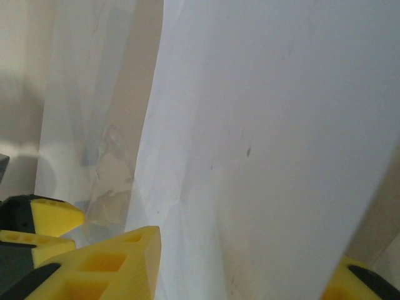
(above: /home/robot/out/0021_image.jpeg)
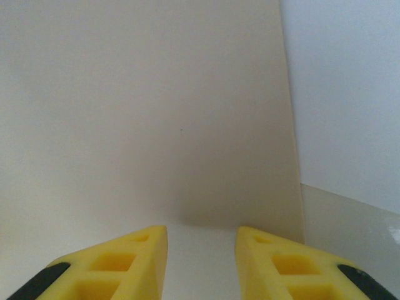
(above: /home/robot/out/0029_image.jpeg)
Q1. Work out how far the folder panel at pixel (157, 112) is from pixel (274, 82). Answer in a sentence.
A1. The distance from the folder panel at pixel (157, 112) to pixel (274, 82) is 44 mm.

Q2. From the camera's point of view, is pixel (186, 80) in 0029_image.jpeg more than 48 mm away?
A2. Yes

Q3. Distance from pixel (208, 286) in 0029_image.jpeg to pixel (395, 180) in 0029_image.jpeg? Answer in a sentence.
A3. The actual distance between pixel (395, 180) in 0029_image.jpeg and pixel (208, 286) in 0029_image.jpeg is close to 83 mm.

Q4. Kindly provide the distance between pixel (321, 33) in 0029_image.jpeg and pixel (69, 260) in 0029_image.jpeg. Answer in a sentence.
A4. Measured point to point, pixel (321, 33) in 0029_image.jpeg and pixel (69, 260) in 0029_image.jpeg are 94 mm apart.

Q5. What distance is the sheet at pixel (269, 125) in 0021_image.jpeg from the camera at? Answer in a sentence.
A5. The photo places the sheet at pixel (269, 125) in 0021_image.jpeg at a depth of 137 mm.

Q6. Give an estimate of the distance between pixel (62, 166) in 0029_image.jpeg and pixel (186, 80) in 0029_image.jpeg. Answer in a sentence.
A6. Pixel (62, 166) in 0029_image.jpeg and pixel (186, 80) in 0029_image.jpeg sit about 78 mm from each other.

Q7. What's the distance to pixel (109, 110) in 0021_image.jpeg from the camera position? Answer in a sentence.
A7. The scene depth at pixel (109, 110) in 0021_image.jpeg is 278 mm.

